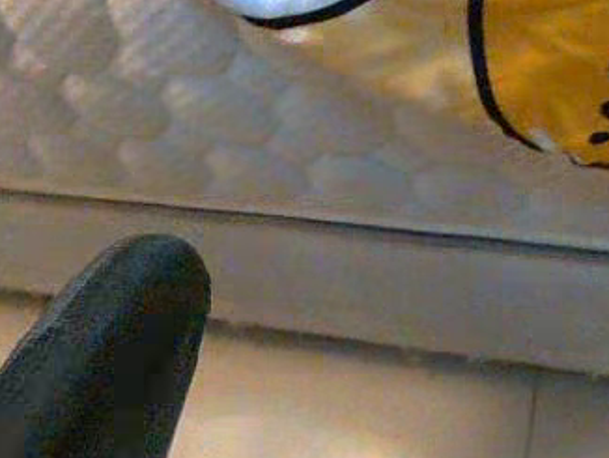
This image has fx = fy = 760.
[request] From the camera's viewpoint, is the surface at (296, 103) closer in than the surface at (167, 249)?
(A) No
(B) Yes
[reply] A
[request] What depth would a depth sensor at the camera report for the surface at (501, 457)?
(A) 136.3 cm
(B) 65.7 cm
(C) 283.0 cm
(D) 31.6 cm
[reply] B
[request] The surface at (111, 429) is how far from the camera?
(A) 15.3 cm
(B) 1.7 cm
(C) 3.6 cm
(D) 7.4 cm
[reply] D
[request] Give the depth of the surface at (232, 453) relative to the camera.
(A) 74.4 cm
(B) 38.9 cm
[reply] A
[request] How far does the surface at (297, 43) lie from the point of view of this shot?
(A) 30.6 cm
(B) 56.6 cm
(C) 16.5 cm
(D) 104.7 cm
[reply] A
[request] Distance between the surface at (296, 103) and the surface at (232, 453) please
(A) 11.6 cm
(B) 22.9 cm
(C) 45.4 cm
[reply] C
